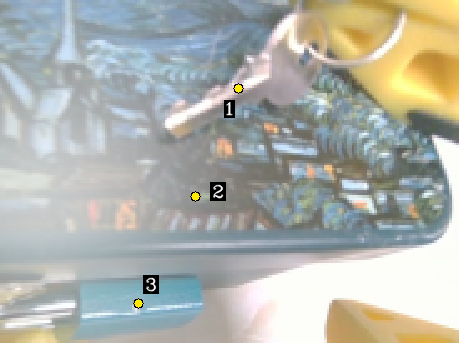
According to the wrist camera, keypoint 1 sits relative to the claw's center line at 6 centimetres up.
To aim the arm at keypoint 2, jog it 0 centimetres to the left and 5 centimetres up.
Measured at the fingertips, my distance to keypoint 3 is 3 centimetres.
